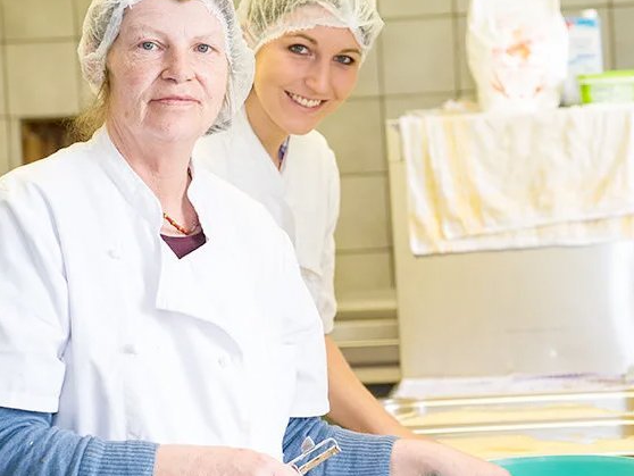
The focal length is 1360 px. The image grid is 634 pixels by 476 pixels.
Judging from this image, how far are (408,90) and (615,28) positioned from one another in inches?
25.4

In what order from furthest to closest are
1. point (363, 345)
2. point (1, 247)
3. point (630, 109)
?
point (363, 345), point (630, 109), point (1, 247)

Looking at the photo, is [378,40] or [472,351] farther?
[378,40]

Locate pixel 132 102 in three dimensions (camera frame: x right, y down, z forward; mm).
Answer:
(-232, -170, 1726)

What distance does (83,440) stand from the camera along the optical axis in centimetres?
155

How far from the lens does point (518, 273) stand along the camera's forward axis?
3106 millimetres

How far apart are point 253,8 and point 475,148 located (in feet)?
2.58

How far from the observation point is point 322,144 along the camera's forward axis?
8.94 feet

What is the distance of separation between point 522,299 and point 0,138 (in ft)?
6.52

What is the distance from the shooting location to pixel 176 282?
1668 millimetres

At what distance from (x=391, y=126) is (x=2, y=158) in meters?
1.70

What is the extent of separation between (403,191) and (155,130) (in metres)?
1.46

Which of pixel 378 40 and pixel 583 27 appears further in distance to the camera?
pixel 378 40

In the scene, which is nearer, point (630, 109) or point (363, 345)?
point (630, 109)

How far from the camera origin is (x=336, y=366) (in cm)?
241

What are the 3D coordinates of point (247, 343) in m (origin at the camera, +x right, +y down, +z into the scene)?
(-0.09, 0.13, 1.73)

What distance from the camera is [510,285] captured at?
3.11m

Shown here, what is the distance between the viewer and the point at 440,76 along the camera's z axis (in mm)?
4159

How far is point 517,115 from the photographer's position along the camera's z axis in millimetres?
3037

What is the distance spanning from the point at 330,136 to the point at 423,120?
1.15 m

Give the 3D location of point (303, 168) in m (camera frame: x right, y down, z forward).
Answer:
(-0.02, -0.13, 2.62)

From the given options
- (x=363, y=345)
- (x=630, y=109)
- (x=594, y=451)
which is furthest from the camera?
(x=363, y=345)

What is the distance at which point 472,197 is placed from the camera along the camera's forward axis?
10.1 feet
